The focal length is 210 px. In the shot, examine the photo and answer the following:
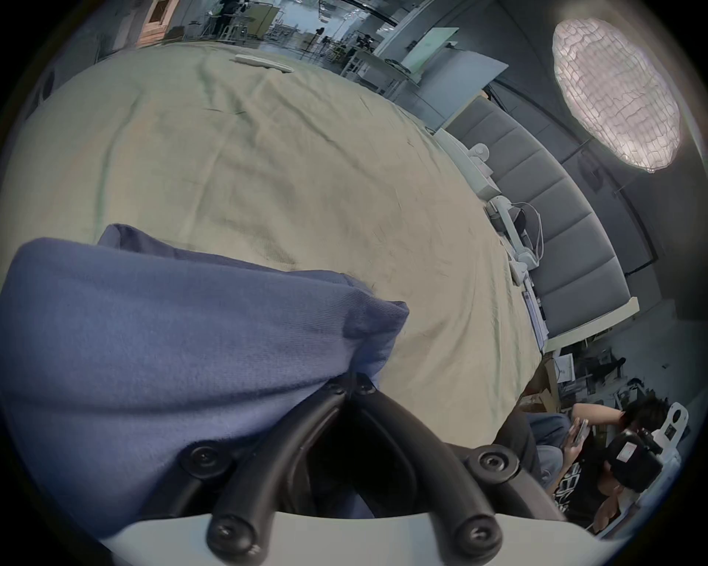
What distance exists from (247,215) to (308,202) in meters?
0.051

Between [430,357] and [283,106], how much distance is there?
0.340m

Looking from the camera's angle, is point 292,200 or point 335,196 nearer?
point 292,200

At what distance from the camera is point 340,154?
0.696 feet

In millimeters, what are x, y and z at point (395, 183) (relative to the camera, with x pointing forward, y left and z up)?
(254, -55, 133)

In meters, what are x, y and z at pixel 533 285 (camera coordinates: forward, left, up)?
(0.550, -0.617, -0.005)

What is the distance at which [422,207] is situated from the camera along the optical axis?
0.876ft

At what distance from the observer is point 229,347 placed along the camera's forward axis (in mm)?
80

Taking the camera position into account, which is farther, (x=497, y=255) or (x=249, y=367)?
(x=497, y=255)

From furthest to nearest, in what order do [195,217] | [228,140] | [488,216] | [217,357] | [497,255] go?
[488,216] → [497,255] → [228,140] → [195,217] → [217,357]

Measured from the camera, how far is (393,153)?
0.310 metres

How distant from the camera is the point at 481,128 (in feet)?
2.238

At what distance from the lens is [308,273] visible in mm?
125

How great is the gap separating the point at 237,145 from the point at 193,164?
0.047 m

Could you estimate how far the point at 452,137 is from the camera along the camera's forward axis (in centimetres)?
59.5

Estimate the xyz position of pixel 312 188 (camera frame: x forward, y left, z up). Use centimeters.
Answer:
(16.1, 3.4, 7.9)

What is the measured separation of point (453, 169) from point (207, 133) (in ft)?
2.142

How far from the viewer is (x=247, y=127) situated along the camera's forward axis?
152mm

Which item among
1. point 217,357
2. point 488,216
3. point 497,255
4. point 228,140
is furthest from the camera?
point 488,216

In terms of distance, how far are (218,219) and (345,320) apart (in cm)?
9.7

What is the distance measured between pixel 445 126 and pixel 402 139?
80.3 cm

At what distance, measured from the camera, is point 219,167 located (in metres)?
0.119

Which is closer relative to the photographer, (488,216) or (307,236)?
(307,236)
